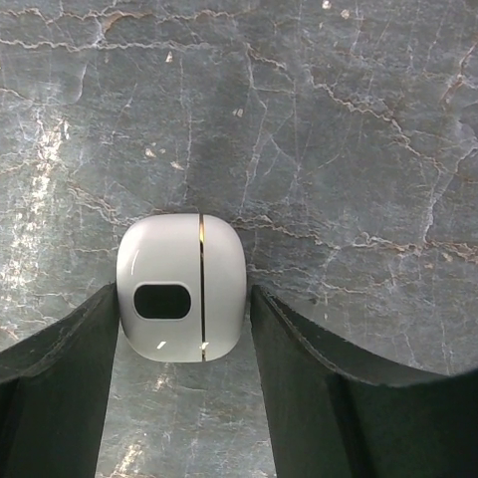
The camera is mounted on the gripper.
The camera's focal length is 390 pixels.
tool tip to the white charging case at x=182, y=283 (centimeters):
2.0
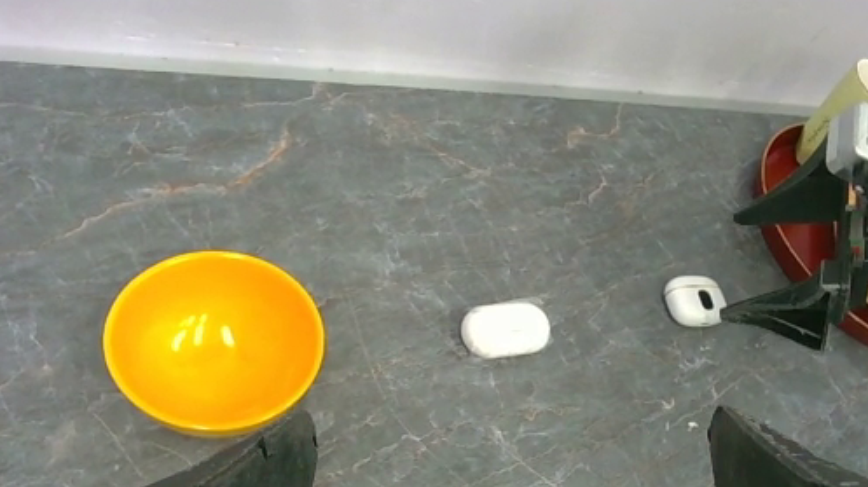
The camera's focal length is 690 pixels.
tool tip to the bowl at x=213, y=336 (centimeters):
31.6
